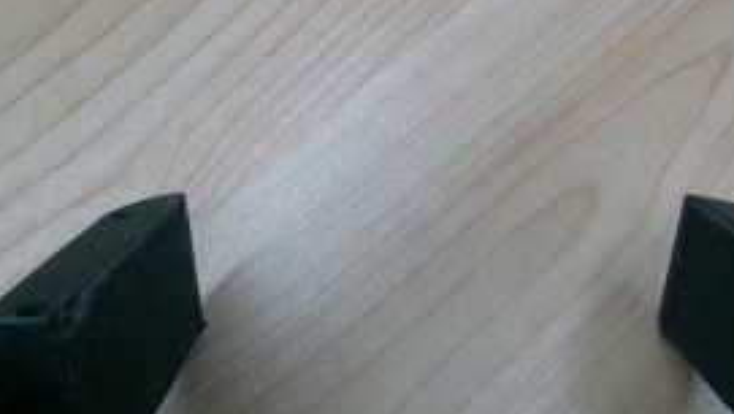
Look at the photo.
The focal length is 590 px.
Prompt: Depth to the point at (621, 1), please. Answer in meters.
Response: 0.135

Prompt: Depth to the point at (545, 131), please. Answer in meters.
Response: 0.119

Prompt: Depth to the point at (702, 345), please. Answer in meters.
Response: 0.083

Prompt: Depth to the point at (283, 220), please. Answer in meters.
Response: 0.112

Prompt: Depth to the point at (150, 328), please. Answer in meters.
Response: 0.078

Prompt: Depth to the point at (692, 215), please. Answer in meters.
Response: 0.085

